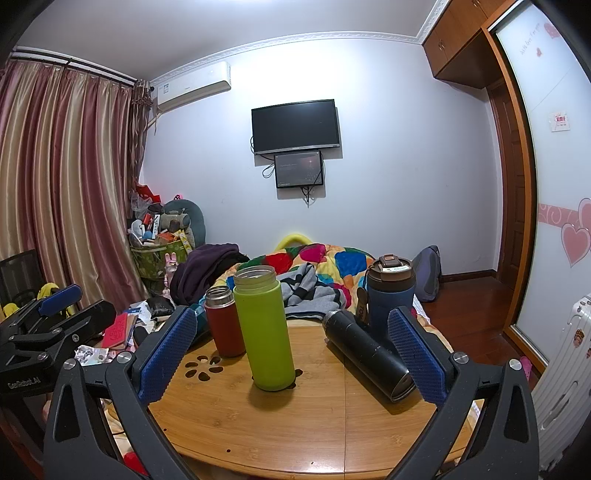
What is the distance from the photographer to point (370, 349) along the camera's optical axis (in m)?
0.284

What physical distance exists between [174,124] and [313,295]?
2284mm

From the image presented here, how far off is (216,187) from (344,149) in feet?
4.029

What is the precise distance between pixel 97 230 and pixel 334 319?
80.39 inches

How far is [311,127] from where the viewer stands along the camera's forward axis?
5.738ft

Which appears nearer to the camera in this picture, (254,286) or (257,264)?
(254,286)

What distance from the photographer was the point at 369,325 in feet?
1.214

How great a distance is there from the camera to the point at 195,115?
1923mm

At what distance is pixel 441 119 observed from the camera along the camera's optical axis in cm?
156.2

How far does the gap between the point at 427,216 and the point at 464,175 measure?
60.9 cm

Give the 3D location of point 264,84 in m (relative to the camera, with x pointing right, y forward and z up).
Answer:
(-0.244, 1.755, 1.515)

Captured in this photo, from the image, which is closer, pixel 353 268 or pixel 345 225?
pixel 353 268

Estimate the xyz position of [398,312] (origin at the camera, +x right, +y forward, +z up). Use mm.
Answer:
(53, 100, -33)

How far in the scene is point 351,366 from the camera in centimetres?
32.5

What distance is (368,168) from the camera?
1809 mm

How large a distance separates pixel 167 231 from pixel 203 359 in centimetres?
183.3

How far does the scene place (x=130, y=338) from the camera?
2.481 ft

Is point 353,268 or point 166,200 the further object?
point 166,200

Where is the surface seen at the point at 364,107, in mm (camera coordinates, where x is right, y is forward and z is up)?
(653, 1678, 1220)

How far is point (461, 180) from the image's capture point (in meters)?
1.663

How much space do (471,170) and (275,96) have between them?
79.34 inches

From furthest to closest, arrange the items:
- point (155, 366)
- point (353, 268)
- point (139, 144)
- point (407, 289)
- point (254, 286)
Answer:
point (139, 144)
point (353, 268)
point (407, 289)
point (254, 286)
point (155, 366)

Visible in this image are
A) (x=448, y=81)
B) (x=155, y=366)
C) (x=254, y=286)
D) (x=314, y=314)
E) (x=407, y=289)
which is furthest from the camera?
(x=448, y=81)
